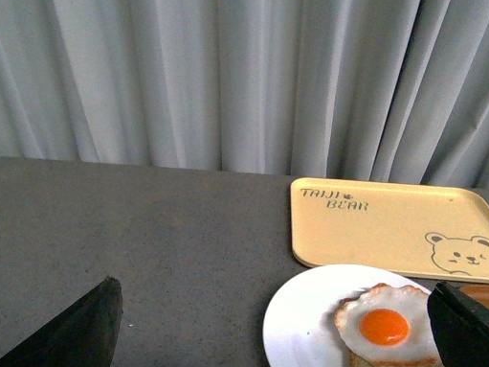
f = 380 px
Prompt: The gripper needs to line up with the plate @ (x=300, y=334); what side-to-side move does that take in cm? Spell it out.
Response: Right: five centimetres

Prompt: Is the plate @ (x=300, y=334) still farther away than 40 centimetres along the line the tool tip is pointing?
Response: No

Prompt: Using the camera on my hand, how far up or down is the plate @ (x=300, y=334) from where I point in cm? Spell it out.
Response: Down: twenty-three centimetres

